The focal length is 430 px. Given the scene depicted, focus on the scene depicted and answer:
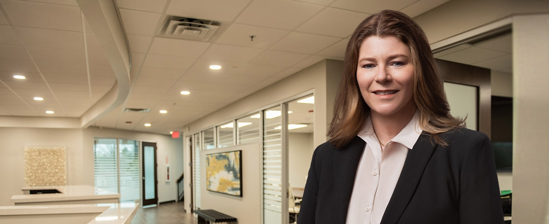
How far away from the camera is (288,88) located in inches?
238

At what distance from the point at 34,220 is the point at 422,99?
194 inches

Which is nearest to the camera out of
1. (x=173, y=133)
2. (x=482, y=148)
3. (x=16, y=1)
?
(x=482, y=148)

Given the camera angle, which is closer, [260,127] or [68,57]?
[68,57]

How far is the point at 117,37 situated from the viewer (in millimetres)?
3742

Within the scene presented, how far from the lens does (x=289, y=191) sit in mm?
7906

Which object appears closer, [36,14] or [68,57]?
[36,14]

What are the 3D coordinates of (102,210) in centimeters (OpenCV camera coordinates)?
(-188, 107, 466)

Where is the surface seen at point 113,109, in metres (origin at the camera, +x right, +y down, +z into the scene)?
(-3.03, -0.05, 8.05)

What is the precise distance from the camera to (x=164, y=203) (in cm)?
1595

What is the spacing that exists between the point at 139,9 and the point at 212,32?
0.80 metres

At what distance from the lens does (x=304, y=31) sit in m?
3.98

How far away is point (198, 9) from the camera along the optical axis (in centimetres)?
340

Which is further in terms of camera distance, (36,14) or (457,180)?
(36,14)

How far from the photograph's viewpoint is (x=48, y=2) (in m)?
3.20

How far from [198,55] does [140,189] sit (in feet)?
37.8

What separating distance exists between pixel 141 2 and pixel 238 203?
538cm

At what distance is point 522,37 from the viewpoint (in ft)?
3.47

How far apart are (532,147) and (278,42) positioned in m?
3.36

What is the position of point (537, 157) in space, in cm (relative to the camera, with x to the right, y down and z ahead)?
(69, 12, 112)

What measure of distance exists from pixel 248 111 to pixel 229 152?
3.31 feet

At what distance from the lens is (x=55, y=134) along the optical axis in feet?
39.9

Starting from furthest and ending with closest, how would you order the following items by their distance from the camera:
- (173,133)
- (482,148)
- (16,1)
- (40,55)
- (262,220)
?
(173,133), (262,220), (40,55), (16,1), (482,148)
